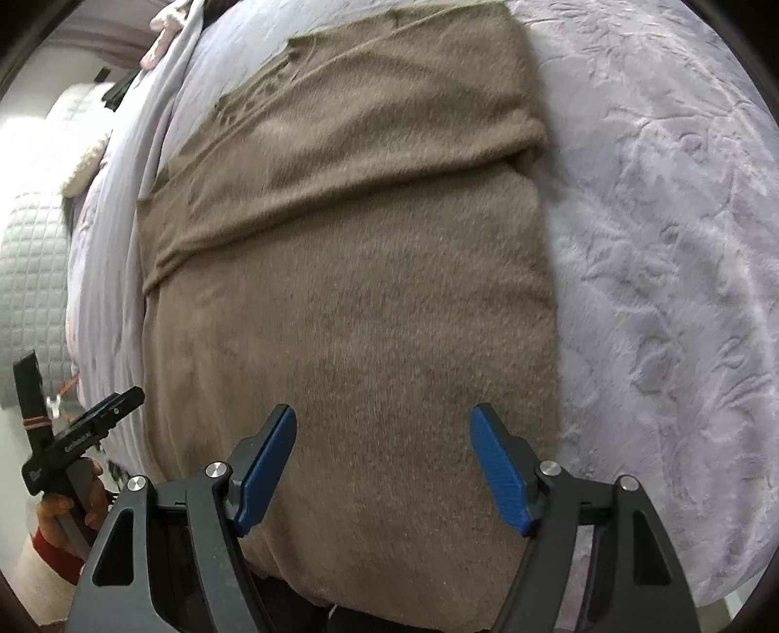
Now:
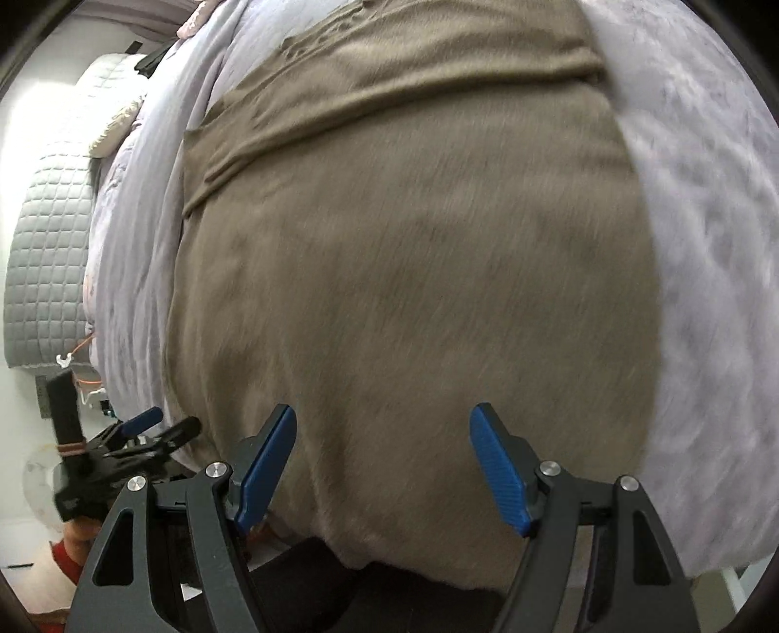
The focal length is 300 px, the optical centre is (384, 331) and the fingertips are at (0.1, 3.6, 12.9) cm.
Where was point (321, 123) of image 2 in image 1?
[241, 230]
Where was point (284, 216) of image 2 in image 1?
[220, 329]
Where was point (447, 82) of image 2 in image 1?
[350, 187]
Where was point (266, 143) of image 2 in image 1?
[198, 244]
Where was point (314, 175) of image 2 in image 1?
[240, 289]
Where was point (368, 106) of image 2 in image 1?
[279, 216]
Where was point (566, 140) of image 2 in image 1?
[474, 270]
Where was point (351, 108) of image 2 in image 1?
[263, 218]
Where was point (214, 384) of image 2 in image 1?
[188, 468]
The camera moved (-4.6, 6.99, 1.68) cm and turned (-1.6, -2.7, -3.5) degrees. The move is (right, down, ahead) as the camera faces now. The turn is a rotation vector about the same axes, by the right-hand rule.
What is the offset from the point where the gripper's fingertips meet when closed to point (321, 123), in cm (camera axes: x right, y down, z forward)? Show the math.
In image 1: (241, 230)
Lens distortion: too large to triangulate
Estimated depth ≈ 18.0 cm
Right of the camera ≈ -4.6 cm
Down from the camera ≈ -15.4 cm
From the fingertips = (right, down, depth) − fingertips = (-4.6, -15.4, 18.0) − (0.1, 3.6, 12.9) = (-4.7, -19.0, 5.1) cm
Would the fingertips close on that exact spot? no
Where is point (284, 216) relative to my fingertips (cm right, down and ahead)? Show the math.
In image 1: (220, 329)
Lens distortion: too large to triangulate
Estimated depth ≈ 20.0 cm
Right of the camera ≈ -7.3 cm
Down from the camera ≈ -8.4 cm
From the fingertips = (right, down, depth) − fingertips = (-7.3, -8.4, 20.0) − (0.1, 3.6, 12.9) = (-7.4, -12.0, 7.1) cm
Would the fingertips close on that exact spot? no
